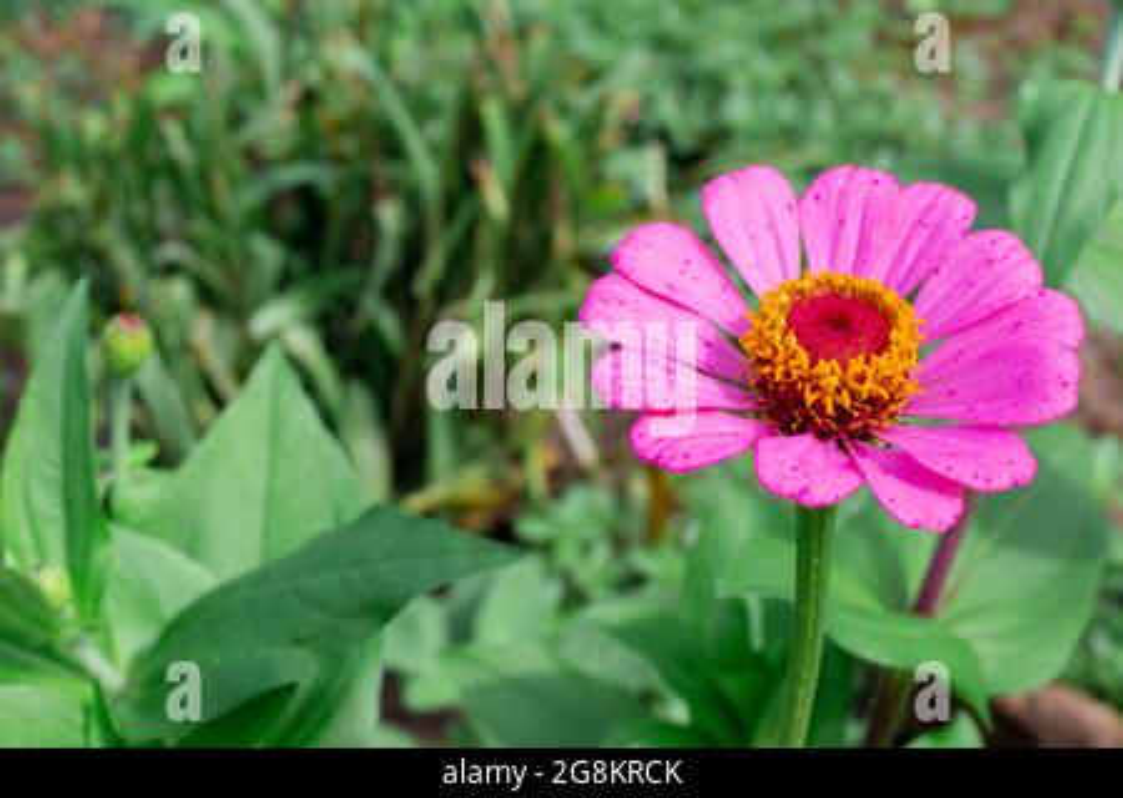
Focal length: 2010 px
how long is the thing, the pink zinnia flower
2.6 inches
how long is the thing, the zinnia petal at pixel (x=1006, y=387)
0.9 inches
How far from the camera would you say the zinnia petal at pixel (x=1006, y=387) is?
10.0 inches
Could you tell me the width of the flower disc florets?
0.9 inches
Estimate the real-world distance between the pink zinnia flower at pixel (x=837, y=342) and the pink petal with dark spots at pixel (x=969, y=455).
1.1 inches
